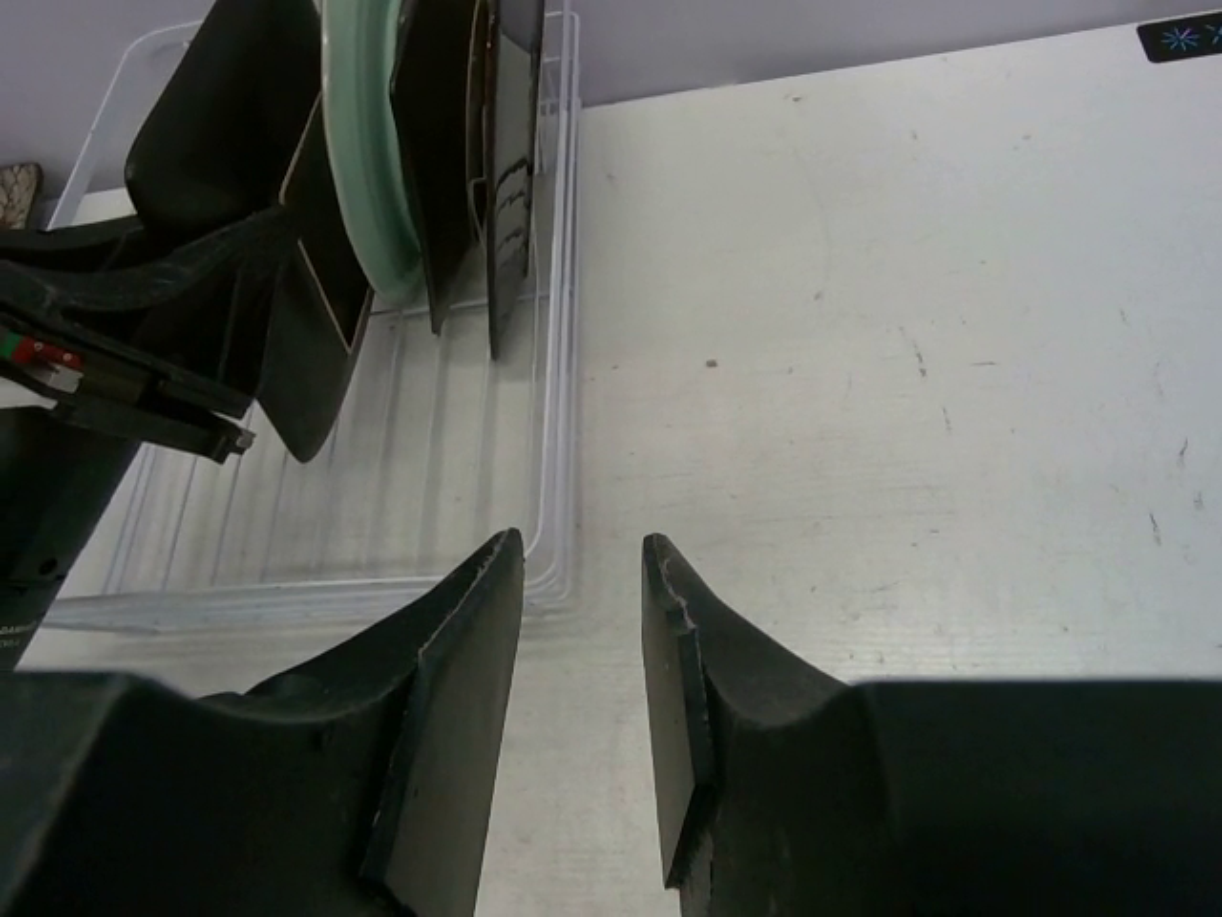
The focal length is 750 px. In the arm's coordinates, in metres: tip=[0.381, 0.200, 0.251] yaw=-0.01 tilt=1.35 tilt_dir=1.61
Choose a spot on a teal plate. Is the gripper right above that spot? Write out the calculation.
Teal plate: pixel (358, 27)
Going straight down, the gripper lands at: (708, 715)
Error right in the picture ≈ -0.124 m
Error up in the picture ≈ 0.274 m
Picture right, in the arm's axes = (cos(yaw), sin(yaw)) = (cos(-0.01), sin(-0.01)) = (1.000, -0.010)
Picture up, in the arm's axes = (-sin(yaw), cos(yaw)) = (0.010, 1.000)
Move = error right × picture right + error up × picture up = -0.124 × (1.000, -0.010) + 0.274 × (0.010, 1.000) = (-0.121, 0.275) m
New position = tip + move = (0.381, 0.200) + (-0.121, 0.275) = (0.260, 0.475) m
Distance to move = √((-0.121)² + 0.275²) = 0.300 m
Lined up (within 0.02 m)? 0.300 ≥ 0.02, so no
